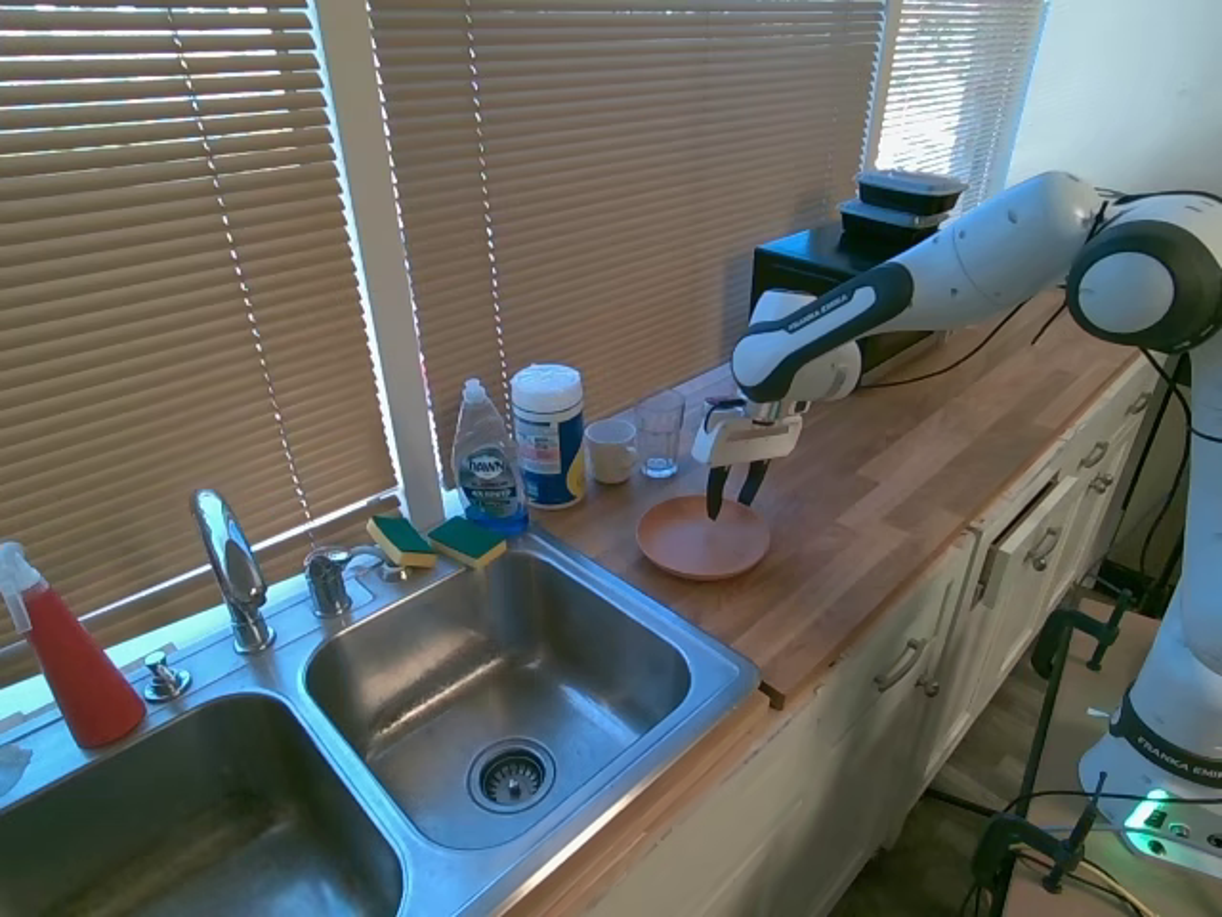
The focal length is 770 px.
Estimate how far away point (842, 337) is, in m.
0.852
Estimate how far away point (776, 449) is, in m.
1.160
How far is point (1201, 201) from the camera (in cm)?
67.0
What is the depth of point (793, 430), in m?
1.166
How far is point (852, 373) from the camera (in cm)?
98.1
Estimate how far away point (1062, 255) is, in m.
0.721
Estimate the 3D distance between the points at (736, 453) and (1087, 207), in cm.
52.3
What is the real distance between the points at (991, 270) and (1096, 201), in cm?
10.2
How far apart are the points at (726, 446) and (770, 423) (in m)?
0.076
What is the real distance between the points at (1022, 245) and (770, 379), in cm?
29.8
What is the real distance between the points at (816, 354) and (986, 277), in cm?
19.0
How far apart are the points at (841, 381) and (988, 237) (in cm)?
26.6
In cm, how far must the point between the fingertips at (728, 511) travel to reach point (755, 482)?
6.0
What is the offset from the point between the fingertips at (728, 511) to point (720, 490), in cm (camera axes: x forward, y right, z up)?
-5.4, -2.0, 3.5
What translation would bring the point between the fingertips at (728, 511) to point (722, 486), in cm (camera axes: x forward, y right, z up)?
-5.5, -1.7, 4.0
